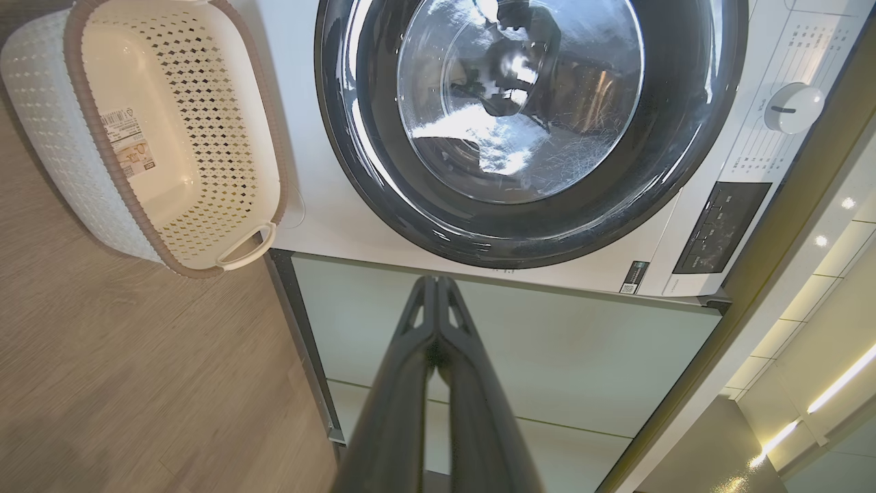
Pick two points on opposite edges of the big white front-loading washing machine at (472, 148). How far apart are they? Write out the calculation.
Real span: about 69.6 cm
Endpoints: (292, 148), (799, 148)
Span in the image = 799 - 292 = 507 px
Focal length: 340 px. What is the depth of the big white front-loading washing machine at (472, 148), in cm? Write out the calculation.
Distance = focal length * real span / span in the image = 340 * 69.6 / 507 = 46.7 cm
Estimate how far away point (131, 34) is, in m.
0.371
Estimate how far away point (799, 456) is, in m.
1.079
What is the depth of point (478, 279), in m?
0.592
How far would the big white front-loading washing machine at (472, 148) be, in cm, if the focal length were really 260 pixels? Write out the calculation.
Distance = focal length * real span / span in the image = 260 * 69.6 / 507 = 35.7 cm
